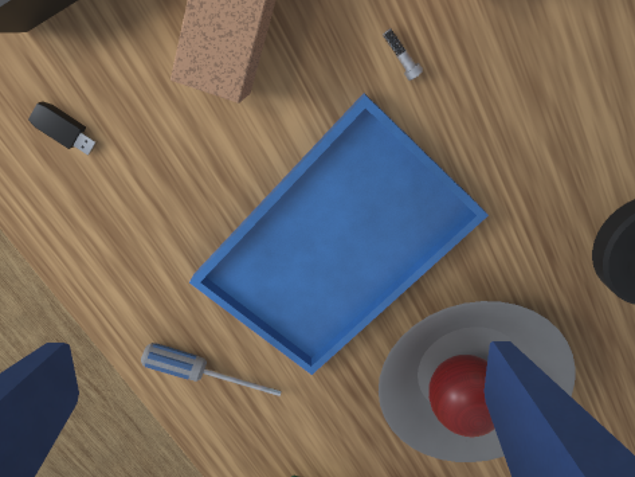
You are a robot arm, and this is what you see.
In the depth comparison of the bolt located at x=403, y=55 and the spot at pixel x=614, y=429, the closer one is the bolt located at x=403, y=55.
The segment joining the plug located at x=62, y=128 and the ball located at x=461, y=395 has a length of thirty-five centimetres.
The estimated depth of the spot at pixel x=27, y=305 from the camera is one hundred eighteen centimetres.
Between the screwdriver located at x=188, y=366 and the box located at x=227, y=11, the greater distance from the camera belongs to the screwdriver.
The camera sees the ball located at x=461, y=395 at a depth of thirty-eight centimetres.
Seen from the camera, the spot at pixel x=105, y=108 lies at a depth of thirty-six centimetres.
From the viewpoint of this photo, the plug located at x=62, y=128 is thirty-six centimetres away.
The tray located at x=338, y=238 has a depth from the camera of thirty-nine centimetres.
